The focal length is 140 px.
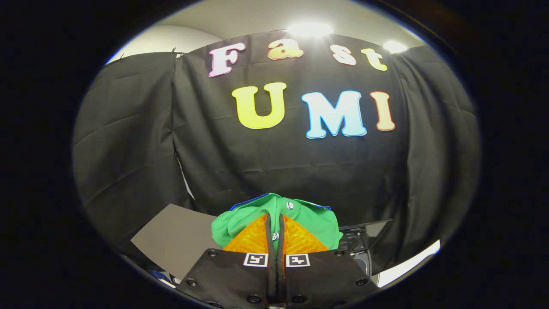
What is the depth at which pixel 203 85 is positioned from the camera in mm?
680

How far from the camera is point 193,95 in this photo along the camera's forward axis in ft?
2.267

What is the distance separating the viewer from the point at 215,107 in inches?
28.82

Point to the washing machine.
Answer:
[358,249]

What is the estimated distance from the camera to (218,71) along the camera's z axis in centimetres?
66.3

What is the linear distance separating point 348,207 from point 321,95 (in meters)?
0.856

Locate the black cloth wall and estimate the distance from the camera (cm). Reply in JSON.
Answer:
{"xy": [279, 162], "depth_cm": 82.8}

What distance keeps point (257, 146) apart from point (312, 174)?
1.238 ft

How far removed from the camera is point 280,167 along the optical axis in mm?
835

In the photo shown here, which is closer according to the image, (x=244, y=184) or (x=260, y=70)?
(x=260, y=70)

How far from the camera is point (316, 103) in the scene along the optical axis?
0.701 m

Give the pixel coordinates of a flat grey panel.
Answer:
(172,240)

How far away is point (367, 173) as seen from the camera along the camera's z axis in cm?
77.0

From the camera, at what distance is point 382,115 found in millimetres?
655

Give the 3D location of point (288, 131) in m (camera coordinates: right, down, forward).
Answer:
(0.058, -0.188, 0.776)

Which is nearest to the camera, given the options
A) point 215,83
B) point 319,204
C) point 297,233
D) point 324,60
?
point 297,233

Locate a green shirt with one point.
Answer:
[309,221]

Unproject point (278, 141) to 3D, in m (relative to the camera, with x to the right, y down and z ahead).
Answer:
(0.000, -0.126, 0.796)

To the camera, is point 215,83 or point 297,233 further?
point 215,83

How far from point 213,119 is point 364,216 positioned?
4.411 feet

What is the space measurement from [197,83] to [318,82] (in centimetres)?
76.0
